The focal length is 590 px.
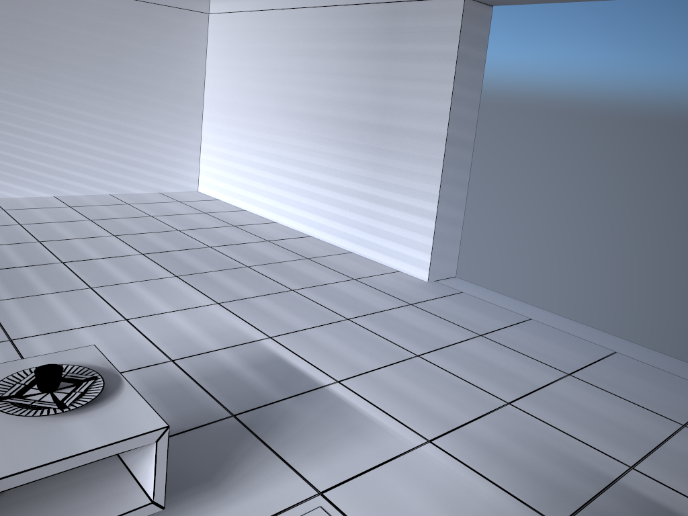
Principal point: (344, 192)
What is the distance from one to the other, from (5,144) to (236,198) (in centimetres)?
244

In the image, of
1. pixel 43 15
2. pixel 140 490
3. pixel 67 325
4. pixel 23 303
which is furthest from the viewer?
pixel 43 15

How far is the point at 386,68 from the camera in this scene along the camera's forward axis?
5.05 meters

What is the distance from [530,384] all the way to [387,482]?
4.10 feet

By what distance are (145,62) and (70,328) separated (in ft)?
14.2

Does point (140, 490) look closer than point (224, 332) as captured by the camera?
Yes

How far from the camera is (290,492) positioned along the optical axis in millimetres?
2128

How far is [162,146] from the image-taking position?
7.20 m

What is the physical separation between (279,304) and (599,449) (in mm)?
2098

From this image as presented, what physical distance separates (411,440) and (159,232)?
3.59 meters

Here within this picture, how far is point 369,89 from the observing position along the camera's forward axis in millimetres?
5207

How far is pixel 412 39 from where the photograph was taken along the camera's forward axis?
15.8ft

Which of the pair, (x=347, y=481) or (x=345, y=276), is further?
(x=345, y=276)

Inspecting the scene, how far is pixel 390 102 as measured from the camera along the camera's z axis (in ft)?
16.5

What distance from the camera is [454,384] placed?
308cm

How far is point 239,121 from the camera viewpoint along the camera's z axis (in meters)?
6.83

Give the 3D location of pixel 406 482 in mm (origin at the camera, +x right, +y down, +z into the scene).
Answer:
(238, 1103, 2247)

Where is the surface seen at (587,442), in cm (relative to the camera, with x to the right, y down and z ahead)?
(109, 112, 266)

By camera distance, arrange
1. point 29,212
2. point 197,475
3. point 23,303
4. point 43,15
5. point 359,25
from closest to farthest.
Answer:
1. point 197,475
2. point 23,303
3. point 359,25
4. point 29,212
5. point 43,15

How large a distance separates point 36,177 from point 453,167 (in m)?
4.46

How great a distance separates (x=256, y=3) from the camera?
255 inches

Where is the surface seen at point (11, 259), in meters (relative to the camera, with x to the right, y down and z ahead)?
(-2.42, 0.49, 4.31)
